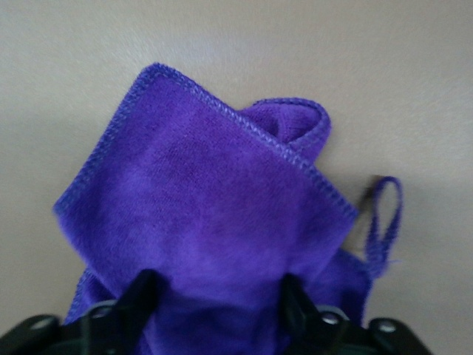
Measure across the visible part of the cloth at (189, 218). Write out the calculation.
True size ~ 15.9 cm
Edges: (66, 189), (385, 266)
Size in pixels = sqrt((385 - 66)**2 + (266 - 189)**2) = 328 px
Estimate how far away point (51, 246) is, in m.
0.16
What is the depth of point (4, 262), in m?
0.16
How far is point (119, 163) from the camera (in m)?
0.13
